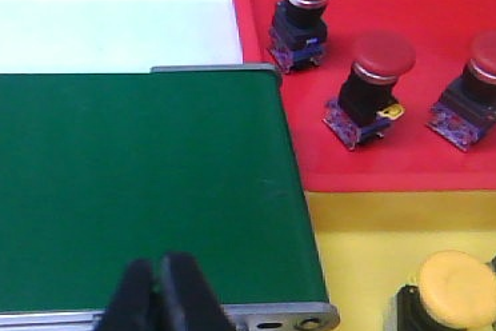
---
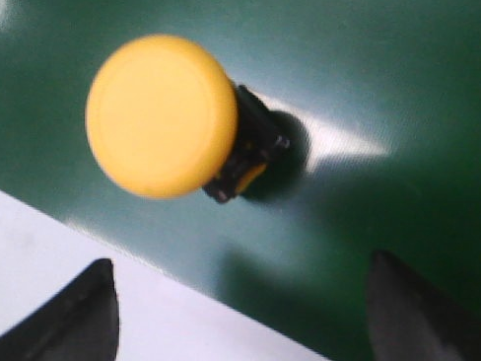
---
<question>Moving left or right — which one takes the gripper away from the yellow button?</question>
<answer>right</answer>
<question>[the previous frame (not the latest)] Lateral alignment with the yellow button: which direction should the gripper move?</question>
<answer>right</answer>
